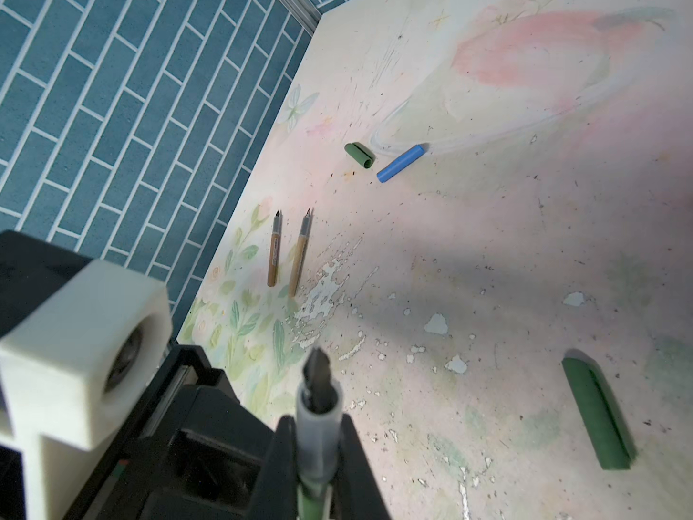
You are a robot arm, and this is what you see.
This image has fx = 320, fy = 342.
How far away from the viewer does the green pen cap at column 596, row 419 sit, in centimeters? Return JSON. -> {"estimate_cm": 19.2}
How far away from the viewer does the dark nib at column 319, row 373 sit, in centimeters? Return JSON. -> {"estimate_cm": 7.1}
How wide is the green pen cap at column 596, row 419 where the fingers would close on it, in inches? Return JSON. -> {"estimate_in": 0.9}
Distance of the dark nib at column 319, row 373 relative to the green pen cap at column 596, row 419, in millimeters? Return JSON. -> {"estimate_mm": 219}
